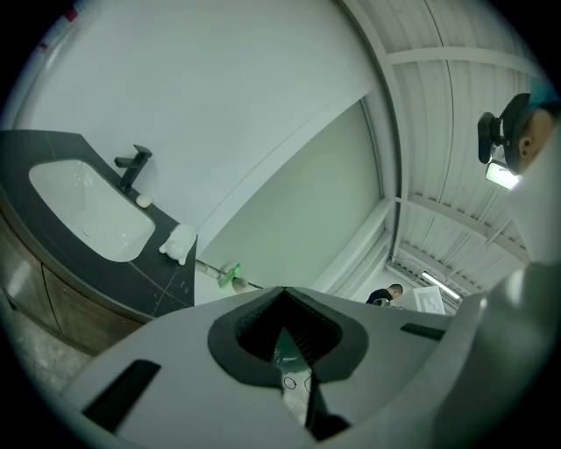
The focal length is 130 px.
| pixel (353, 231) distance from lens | 173cm. |
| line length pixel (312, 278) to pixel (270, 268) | 78cm. |
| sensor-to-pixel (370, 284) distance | 352cm. |
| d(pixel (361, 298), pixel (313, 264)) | 322cm. |
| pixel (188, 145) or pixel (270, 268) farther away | Pixel (270, 268). |
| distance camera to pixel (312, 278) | 167cm. |
